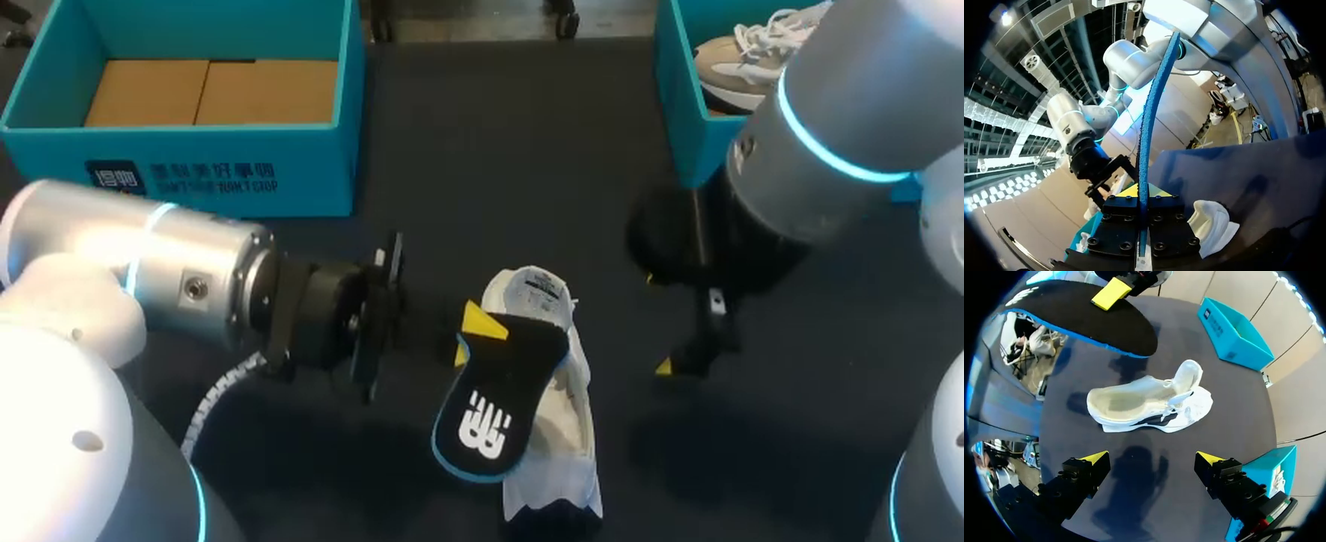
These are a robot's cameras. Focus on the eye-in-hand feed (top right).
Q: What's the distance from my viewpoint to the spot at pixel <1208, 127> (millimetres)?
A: about 2330 mm
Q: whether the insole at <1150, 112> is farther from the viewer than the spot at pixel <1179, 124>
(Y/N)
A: N
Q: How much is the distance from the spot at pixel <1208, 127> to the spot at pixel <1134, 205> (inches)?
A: about 105 in
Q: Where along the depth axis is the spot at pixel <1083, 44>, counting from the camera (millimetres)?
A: about 2542 mm
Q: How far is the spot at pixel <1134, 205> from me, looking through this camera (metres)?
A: about 0.07 m
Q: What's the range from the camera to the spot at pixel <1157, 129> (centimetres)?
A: about 220 cm
